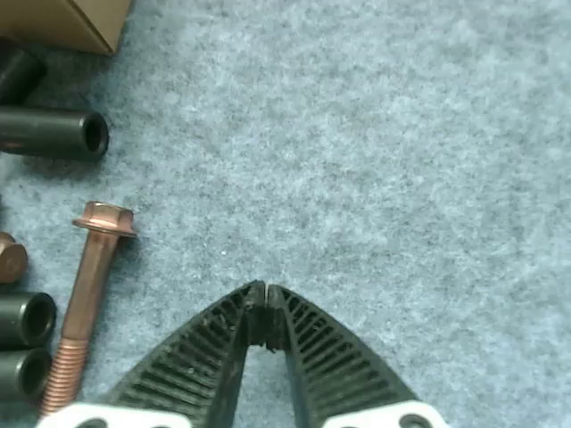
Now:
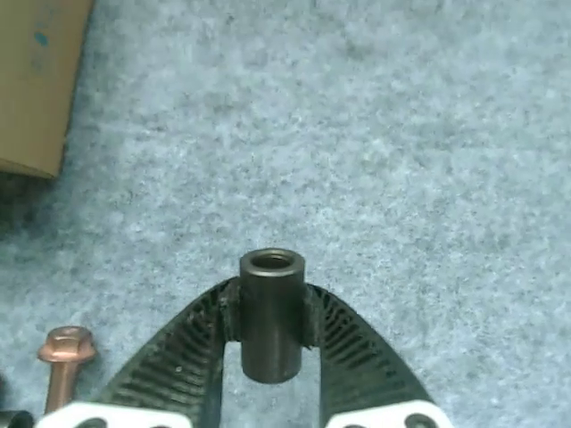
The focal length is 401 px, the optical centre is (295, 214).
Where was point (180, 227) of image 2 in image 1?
[239, 111]
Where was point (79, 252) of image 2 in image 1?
[128, 133]
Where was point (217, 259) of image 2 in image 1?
[277, 144]
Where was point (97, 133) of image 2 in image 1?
[159, 17]
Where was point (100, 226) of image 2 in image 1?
[153, 107]
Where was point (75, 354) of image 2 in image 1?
[114, 225]
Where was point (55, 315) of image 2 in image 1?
[95, 197]
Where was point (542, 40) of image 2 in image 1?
out of view
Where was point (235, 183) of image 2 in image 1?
[302, 67]
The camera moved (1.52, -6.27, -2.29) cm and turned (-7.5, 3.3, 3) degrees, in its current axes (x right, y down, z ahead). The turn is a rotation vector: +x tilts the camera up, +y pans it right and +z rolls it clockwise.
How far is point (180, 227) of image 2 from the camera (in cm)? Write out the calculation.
In image 1: (239, 111)
Lens distortion: small
Corrected for the turn = (239, 111) rotated by (7.5, -3.3, -3) degrees = (205, 55)
Shift in y = 55 − 227 = -172 px
Pixels from centre = 55 − 214 = -159 px
Depth = (focal length × move down − pixels from centre × move ahead) / shift = (401 × (-6.27) − (-159) × (-2.29)) / (-172) = (-2514.27 − 364.11) / (-172) = -2878.38 / (-172) = 16.7 cm
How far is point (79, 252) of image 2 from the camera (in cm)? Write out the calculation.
In image 1: (128, 133)
Lens distortion: small
Corrected for the turn = (128, 133) rotated by (7.5, -3.3, -3) degrees = (88, 84)
Shift in y = 84 − 252 = -168 px
Pixels from centre = 84 − 214 = -130 px
Depth = (focal length × move down − pixels from centre × move ahead) / shift = (401 × (-6.27) − (-130) × (-2.29)) / (-168) = (-2514.27 − 297.7) / (-168) = -2811.97 / (-168) = 16.7 cm
